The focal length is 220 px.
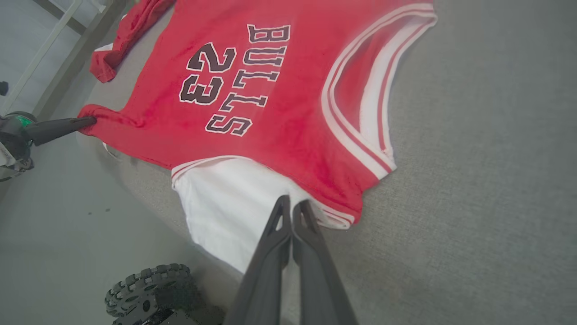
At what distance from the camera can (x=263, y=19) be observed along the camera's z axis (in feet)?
0.924

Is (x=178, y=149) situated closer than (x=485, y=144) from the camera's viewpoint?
No

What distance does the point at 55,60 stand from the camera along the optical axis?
122.7 cm

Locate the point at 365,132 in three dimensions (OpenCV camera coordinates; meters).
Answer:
(0.065, -0.023, 0.184)

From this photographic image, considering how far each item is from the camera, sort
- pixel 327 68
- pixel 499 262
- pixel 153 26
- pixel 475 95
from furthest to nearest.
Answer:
1. pixel 153 26
2. pixel 327 68
3. pixel 475 95
4. pixel 499 262

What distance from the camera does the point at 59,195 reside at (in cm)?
103.0

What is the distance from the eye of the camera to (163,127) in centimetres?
29.9

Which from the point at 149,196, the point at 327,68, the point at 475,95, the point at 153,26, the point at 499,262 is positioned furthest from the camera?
the point at 153,26

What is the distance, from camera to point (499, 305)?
0.412ft

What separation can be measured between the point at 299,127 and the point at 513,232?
16.9 cm

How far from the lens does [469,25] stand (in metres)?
0.188

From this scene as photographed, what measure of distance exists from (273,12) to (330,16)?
8.3cm

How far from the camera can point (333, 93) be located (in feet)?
0.663

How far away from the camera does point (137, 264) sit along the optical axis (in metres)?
0.690

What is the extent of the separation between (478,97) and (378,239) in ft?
0.432

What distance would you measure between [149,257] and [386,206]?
29.70 inches

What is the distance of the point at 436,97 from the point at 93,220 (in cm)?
116.6

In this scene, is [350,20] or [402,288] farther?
[350,20]

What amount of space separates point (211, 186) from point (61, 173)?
4.655 ft

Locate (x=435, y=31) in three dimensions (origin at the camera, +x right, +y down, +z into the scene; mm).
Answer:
(134, -116, 196)

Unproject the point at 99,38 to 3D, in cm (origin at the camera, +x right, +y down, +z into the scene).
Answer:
(-111.4, -72.3, 127.0)

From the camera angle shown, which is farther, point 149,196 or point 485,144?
point 149,196

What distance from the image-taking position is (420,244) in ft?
0.496
